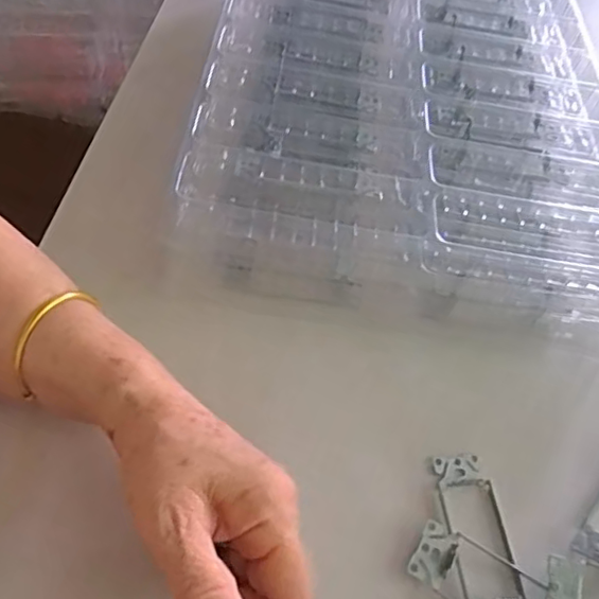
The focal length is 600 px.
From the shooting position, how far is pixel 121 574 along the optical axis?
34.0cm

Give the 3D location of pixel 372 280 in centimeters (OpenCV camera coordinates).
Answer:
(5.2, -1.4, 41.7)

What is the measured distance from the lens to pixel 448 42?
545 mm

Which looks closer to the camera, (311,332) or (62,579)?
(62,579)

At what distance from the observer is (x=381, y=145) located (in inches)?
18.19

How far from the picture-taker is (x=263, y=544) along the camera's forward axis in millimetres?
283

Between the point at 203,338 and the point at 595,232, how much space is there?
296 mm

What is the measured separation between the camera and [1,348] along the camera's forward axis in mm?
360

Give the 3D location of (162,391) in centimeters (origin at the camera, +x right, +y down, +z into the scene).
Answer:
(-7.0, 4.7, 31.4)

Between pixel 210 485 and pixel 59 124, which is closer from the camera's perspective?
pixel 210 485

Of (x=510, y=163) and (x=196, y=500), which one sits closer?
(x=196, y=500)

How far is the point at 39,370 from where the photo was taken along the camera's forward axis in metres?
0.34

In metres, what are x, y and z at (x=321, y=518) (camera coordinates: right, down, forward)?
(0.014, 0.132, 0.370)

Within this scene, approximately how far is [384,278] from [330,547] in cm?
17.4

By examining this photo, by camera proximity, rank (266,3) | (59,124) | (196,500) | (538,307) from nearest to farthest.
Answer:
(196,500)
(538,307)
(266,3)
(59,124)

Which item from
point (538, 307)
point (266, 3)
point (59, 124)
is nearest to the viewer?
point (538, 307)

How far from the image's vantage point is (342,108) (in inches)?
19.08

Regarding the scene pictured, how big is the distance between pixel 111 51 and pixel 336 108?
432mm

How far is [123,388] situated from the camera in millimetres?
313

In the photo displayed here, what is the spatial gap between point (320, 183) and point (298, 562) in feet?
0.81

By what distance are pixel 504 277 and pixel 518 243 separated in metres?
0.04

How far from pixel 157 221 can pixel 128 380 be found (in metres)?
0.20

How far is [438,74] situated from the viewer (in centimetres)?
52.7
